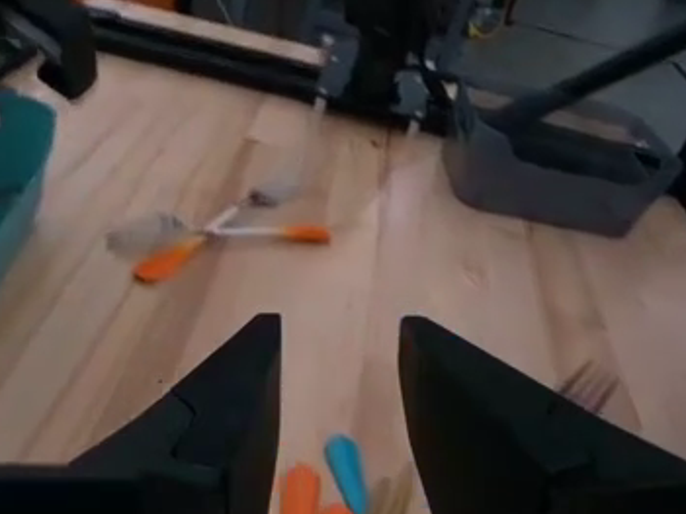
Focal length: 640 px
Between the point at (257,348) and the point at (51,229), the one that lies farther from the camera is the point at (51,229).
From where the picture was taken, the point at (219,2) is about 3.026 m away.
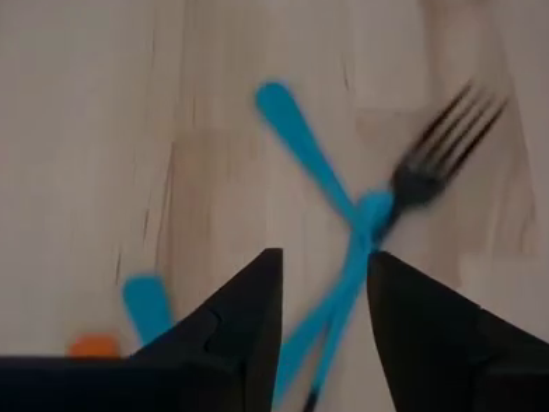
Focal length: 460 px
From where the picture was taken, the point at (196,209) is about 0.210 m away.
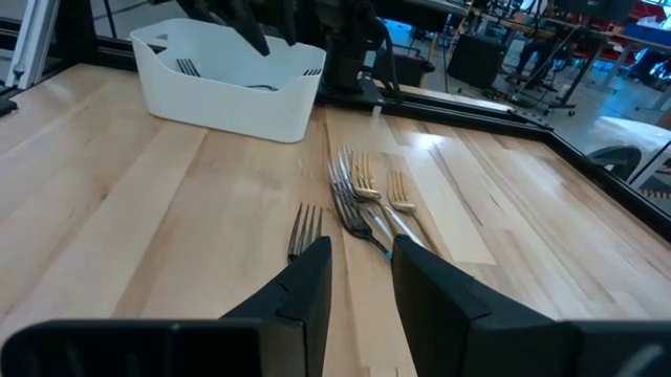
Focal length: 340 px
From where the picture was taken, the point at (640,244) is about 0.368 m away.
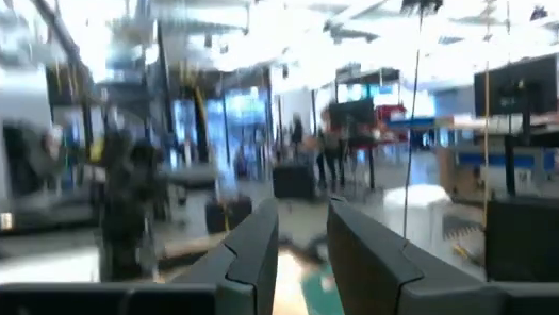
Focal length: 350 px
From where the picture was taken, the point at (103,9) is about 4.236 m away.
